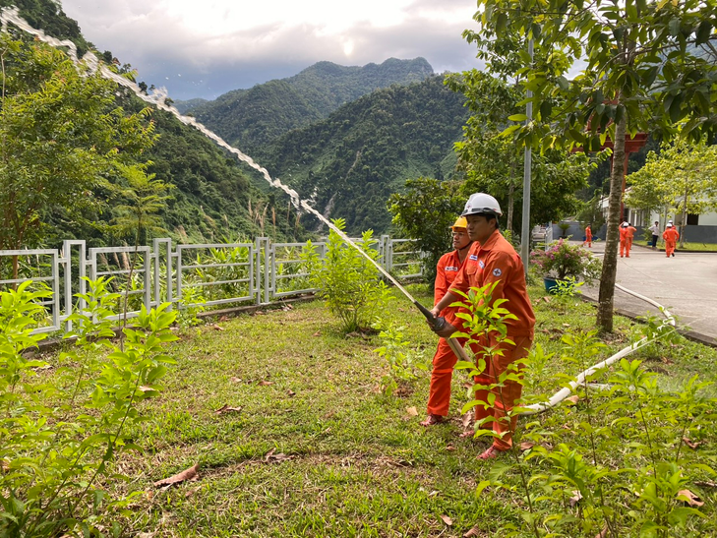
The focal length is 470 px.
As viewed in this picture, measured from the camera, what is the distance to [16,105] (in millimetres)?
8601

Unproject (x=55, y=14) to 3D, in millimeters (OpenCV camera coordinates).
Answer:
(-17093, -14372, 26509)

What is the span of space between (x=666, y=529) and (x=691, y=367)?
492 cm

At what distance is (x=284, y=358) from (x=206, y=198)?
1766 centimetres

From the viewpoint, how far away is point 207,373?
5.22m

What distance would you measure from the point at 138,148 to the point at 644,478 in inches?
491

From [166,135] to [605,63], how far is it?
24622mm

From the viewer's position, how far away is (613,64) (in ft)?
8.18

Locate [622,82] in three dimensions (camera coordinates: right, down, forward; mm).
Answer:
(1310, -929, 2339)

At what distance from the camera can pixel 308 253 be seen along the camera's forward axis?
918 centimetres

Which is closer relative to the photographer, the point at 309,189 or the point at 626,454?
the point at 626,454

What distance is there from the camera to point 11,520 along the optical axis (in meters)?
2.02

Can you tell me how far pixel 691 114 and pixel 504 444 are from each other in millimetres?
2390

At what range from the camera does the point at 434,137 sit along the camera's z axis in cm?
4741

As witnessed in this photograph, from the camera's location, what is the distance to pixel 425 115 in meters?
49.8

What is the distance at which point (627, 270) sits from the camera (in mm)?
16590

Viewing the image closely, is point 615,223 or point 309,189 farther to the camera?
point 309,189

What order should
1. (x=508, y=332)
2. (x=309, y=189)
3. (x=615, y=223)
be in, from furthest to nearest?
(x=309, y=189) > (x=615, y=223) > (x=508, y=332)

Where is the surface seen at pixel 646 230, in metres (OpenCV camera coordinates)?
(22.82, -3.04, 37.28)

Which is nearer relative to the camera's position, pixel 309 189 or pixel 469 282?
pixel 469 282

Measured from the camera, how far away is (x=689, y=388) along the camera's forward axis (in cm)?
199

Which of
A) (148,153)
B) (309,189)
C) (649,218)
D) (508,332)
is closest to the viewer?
(508,332)

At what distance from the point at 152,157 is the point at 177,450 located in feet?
69.7
